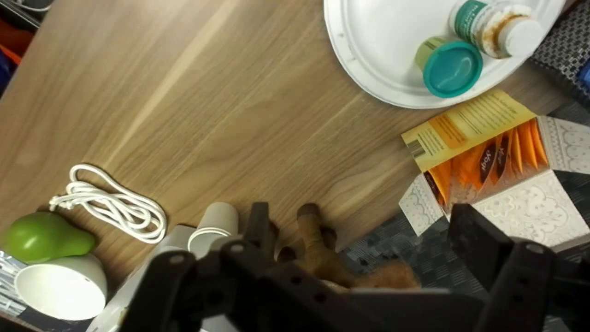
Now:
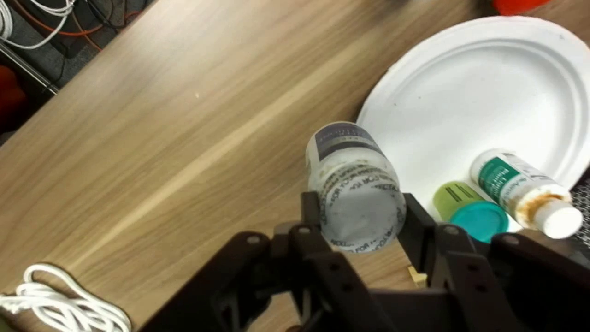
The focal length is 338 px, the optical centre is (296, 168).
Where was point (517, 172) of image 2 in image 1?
[485, 4]
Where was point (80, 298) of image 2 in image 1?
[119, 192]
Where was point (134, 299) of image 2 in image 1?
[163, 190]
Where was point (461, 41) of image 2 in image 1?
out of view
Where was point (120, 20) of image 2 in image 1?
out of view
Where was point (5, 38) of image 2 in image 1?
[20, 4]
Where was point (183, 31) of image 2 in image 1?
out of view
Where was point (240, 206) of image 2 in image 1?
[236, 89]
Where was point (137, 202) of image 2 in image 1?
[147, 96]
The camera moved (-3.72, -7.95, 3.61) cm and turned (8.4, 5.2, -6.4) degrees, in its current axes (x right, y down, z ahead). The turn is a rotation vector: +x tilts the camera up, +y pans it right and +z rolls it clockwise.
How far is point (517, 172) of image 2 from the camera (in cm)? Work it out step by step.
In image 1: (485, 4)
Lens distortion: small
Corrected for the turn = (485, 4) rotated by (-8.4, -5.2, 6.4) degrees = (451, 85)
Disparity in y = 85 - 172 = -87 px
Pixels from centre = 85 - 168 = -83 px
Depth = (focal length × move down - pixels from centre × move ahead) / disparity = (338 × (-7.95) - (-83) × 3.61) / (-87) = (-2687.1 - (-299.63)) / (-87) = -2387.47 / (-87) = 27.4 cm
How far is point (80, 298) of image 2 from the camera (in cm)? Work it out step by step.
In image 1: (119, 192)
Lens distortion: small
Corrected for the turn = (119, 192) rotated by (-8.4, -5.2, 6.4) degrees = (70, 222)
Disparity in y = 222 - 298 = -76 px
Pixels from centre = 222 - 168 = 54 px
Depth = (focal length × move down - pixels from centre × move ahead) / disparity = (338 × (-7.95) - 54 × 3.61) / (-76) = (-2687.1 - 194.94) / (-76) = -2882.04 / (-76) = 37.9 cm
